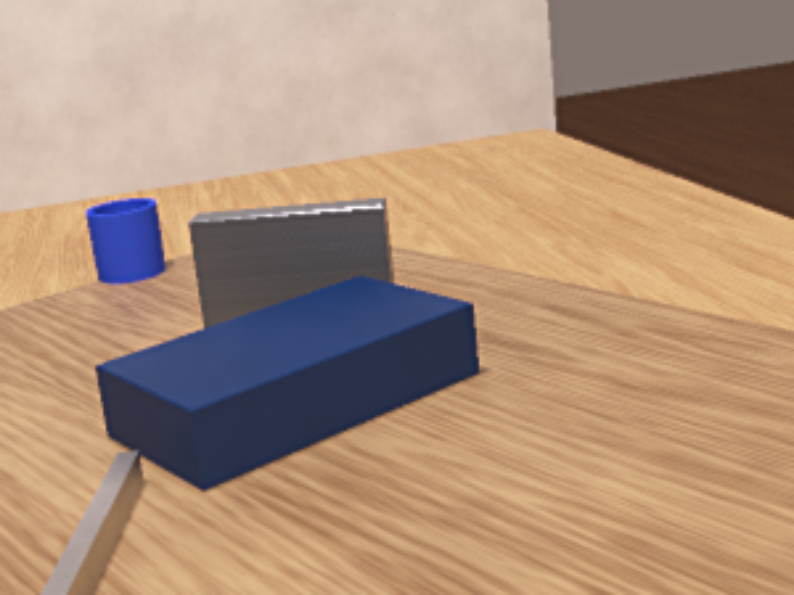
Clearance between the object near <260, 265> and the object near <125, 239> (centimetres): 12.7
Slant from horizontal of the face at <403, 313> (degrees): 1
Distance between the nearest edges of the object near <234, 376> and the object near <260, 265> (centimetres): 1.1
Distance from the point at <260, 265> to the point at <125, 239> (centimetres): 16.5
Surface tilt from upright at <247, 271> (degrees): 0
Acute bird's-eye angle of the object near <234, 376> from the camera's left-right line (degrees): 41
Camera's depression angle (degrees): 18
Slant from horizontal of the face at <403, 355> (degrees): 90
